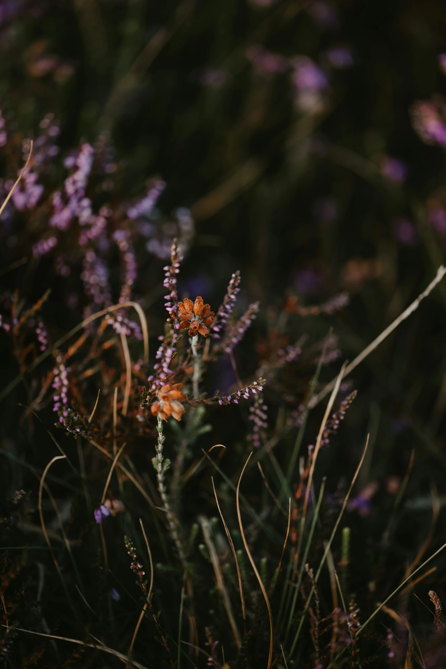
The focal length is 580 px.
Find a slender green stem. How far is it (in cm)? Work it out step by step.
Position in the image: (305, 558)
Endpoints: (285, 643), (324, 477)
Size in the image = sqrt((324 - 285)**2 + (643 - 477)**2) = 171 px
Actual size ~ 7.6 cm
Depth = focal length * actual size / size in the image = 580 * 7.6 / 171 = 25.8 cm
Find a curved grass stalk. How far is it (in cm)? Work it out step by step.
Position in the image: (328, 547)
Endpoints: (289, 653), (368, 434)
Size in the image = sqrt((368 - 289)**2 + (653 - 434)**2) = 233 px
Actual size ~ 10.4 cm
Depth = focal length * actual size / size in the image = 580 * 10.4 / 233 = 25.9 cm
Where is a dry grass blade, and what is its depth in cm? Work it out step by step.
Position in the image: (316, 453)
Endpoints: (296, 560), (344, 362)
Size in the image = sqrt((344 - 296)**2 + (560 - 362)**2) = 204 px
Actual size ~ 9.6 cm
Depth = focal length * actual size / size in the image = 580 * 9.6 / 204 = 27.3 cm
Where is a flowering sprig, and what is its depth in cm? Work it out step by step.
Position in the image: (162, 492)
Endpoints: (158, 414), (184, 566)
Size in the image = sqrt((184 - 158)**2 + (566 - 414)**2) = 154 px
Actual size ~ 6.5 cm
Depth = focal length * actual size / size in the image = 580 * 6.5 / 154 = 24.5 cm
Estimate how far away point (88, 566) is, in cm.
30.0
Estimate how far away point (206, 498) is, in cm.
33.2
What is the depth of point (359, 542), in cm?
34.0
